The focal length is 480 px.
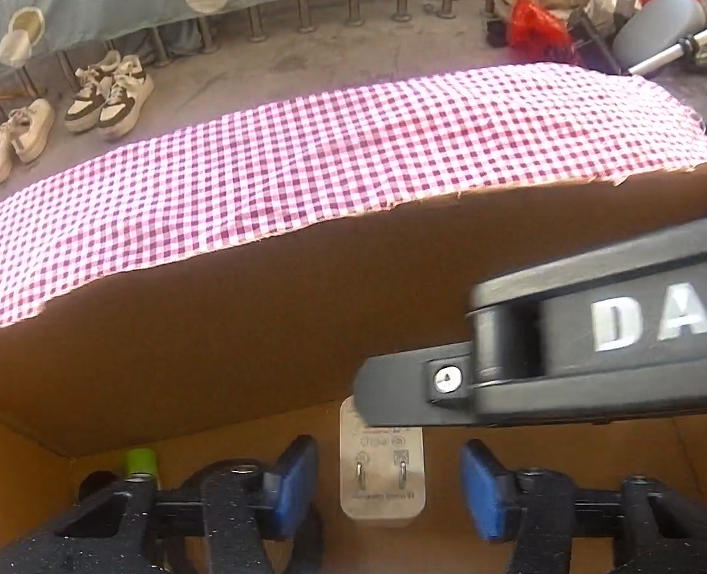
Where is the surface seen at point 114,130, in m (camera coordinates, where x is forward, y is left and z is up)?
(1.033, 0.579, 0.387)

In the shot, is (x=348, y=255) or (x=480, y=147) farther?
(x=480, y=147)

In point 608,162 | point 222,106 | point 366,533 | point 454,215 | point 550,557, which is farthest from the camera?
point 222,106

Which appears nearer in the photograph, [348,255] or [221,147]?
[348,255]

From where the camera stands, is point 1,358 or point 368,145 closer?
point 1,358

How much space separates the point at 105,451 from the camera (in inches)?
7.66

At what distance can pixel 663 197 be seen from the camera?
13.0cm

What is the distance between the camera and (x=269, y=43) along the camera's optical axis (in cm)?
122.7

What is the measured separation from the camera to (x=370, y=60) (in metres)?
1.145

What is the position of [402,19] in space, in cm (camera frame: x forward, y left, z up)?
(125.8, -12.6, 78.2)

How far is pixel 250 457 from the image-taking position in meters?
0.192

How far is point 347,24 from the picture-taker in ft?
4.137

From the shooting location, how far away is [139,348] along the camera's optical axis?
0.146 meters

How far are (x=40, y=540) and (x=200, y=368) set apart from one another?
0.101 meters

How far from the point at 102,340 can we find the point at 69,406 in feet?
0.158

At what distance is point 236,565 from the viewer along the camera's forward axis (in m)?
0.065

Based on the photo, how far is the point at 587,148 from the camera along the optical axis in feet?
0.932

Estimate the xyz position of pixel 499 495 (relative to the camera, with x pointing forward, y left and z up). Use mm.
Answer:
(91, -30, -43)

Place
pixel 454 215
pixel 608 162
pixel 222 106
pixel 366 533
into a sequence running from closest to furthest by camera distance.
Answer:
pixel 454 215 → pixel 366 533 → pixel 608 162 → pixel 222 106

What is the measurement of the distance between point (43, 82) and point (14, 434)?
1.405 metres

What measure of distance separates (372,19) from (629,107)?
117.2 cm

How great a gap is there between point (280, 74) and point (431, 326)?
1.129 meters
